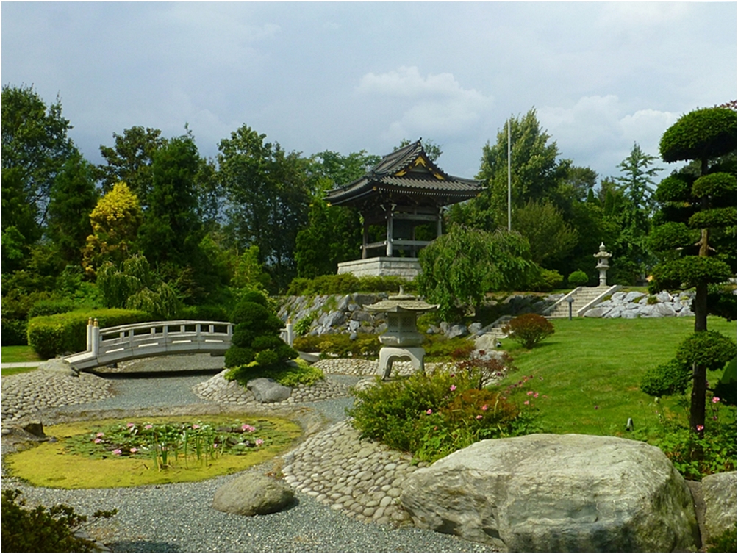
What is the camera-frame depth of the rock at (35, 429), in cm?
916.4
